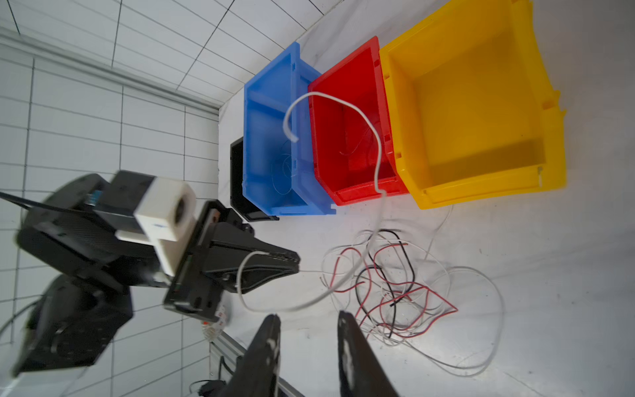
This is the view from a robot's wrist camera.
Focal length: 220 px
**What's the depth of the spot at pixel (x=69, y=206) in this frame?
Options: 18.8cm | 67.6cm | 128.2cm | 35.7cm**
18.8cm

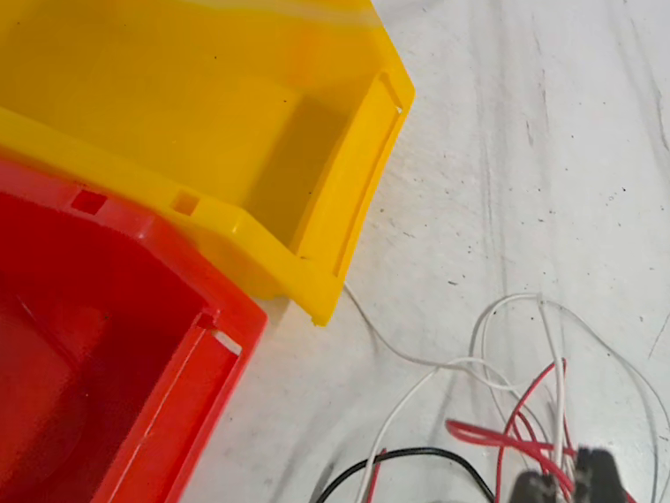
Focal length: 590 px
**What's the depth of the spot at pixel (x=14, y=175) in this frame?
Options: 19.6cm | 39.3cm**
19.6cm

